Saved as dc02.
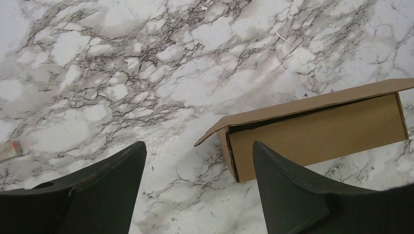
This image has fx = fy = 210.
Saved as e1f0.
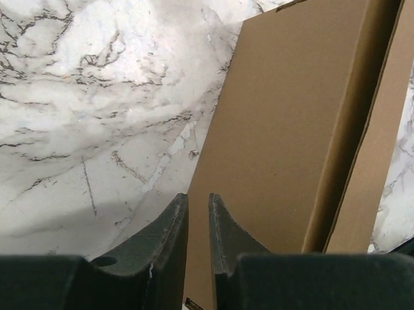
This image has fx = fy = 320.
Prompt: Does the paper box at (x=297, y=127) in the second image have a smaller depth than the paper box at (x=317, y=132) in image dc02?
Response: Yep.

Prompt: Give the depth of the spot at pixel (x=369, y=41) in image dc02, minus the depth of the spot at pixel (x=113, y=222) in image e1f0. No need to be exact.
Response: 14 centimeters.

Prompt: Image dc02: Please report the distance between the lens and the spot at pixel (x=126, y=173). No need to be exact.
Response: 11 centimeters.

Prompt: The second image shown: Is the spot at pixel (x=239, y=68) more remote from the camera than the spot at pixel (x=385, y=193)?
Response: Nope.

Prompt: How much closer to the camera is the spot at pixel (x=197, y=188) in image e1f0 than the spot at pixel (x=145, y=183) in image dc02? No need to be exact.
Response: 9 centimeters.

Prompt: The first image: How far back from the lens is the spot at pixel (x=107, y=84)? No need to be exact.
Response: 30 centimeters.

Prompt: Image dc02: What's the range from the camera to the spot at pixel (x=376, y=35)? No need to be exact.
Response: 31 centimeters.

